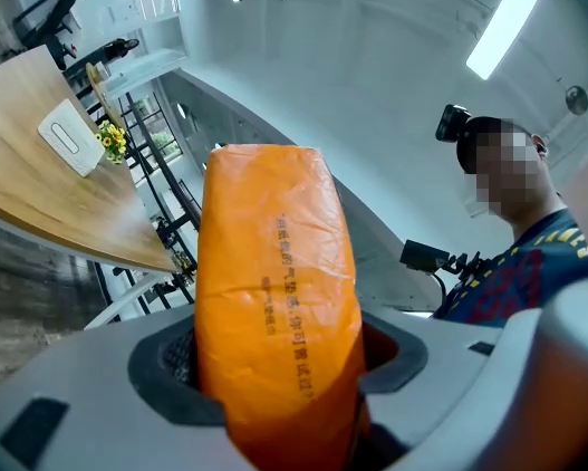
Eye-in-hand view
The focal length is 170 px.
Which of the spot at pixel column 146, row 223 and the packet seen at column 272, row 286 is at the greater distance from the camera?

Probably the spot at pixel column 146, row 223.

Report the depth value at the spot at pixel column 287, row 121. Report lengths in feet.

It's about 5.8 feet away.

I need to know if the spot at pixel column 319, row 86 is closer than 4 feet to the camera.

No.

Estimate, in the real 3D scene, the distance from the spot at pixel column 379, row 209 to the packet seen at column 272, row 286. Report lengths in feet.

Best guess: 5.4 feet.

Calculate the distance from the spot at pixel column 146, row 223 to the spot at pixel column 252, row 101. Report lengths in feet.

I get 6.8 feet.

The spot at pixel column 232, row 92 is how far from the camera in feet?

I'd say 5.9 feet.

